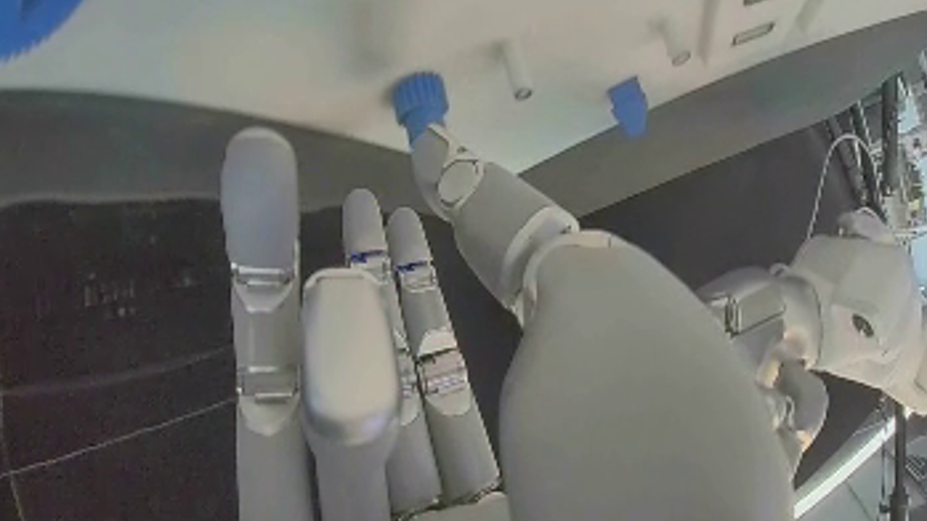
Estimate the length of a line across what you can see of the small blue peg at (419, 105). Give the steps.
Real span ≈ 2.1 cm
Edge pixels: (396, 119), (444, 92)
Span in the image = √((444 − 396)² + (119 − 92)²) = 55 px
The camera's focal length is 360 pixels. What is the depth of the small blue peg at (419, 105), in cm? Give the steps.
Depth = focal length × real span ÷ span in the image = 360 × 2.1 ÷ 55 = 13.7 cm
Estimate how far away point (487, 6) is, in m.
0.107
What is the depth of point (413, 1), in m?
0.094
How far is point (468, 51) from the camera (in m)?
0.127
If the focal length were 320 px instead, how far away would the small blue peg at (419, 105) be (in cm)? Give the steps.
Depth = focal length × real span ÷ span in the image = 320 × 2.1 ÷ 55 = 12.2 cm
